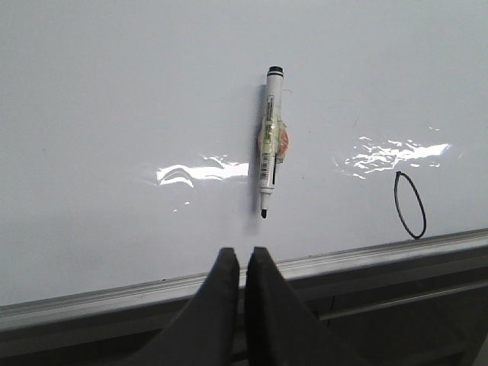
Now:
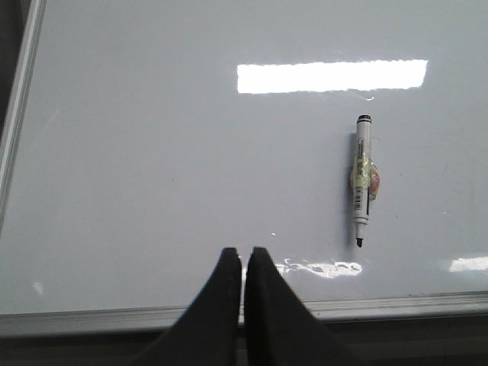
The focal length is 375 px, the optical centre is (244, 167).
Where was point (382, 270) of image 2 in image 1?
[285, 234]
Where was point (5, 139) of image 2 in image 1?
out of view
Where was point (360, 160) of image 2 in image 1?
[268, 122]
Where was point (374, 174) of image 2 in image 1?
[282, 136]
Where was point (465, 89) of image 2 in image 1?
[384, 31]
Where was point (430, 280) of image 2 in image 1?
[330, 239]
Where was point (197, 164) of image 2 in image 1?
[75, 127]
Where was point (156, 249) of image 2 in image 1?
[30, 236]
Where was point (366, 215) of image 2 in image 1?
[271, 184]
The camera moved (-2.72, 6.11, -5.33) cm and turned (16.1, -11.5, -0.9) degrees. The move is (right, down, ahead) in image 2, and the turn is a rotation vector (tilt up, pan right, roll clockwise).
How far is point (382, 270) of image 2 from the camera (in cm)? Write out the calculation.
Same point in image 1: (285, 234)
Lens distortion: small
Corrected for the turn = (285, 234) rotated by (-16.1, 11.5, 0.9) degrees = (371, 360)
Disparity in y = 360 - 270 = 90 px
Pixels from centre = 360 - 167 = 193 px
Depth = (focal length · move down - pixels from centre · move ahead) / disparity = (375 · 6.11 - 193 · (-5.33)) / 90 = (2291.25 - (-1028.69)) / 90 = 3319.94 / 90 = 36.9 cm
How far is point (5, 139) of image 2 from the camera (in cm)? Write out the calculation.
Same point in image 1: out of view, so can't triangulate
Depth by eye ≈ 38.7 cm
